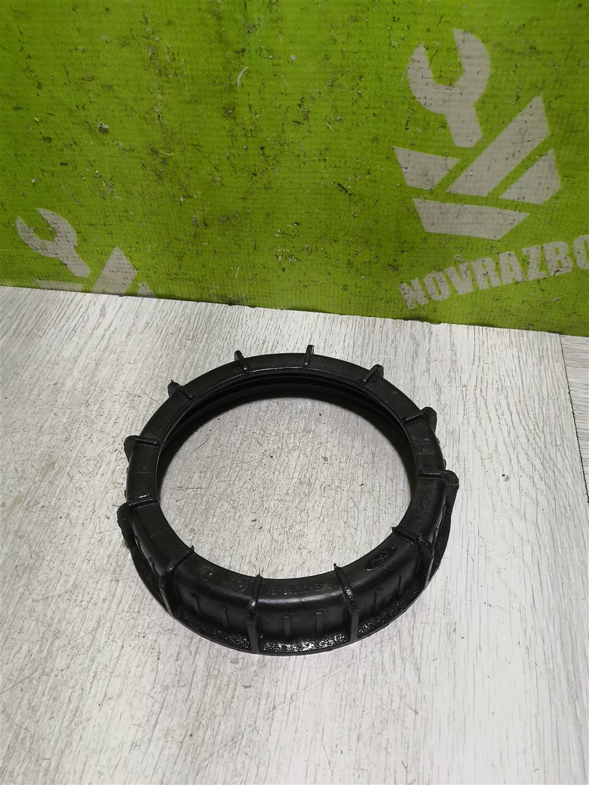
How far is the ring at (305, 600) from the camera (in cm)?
28.7
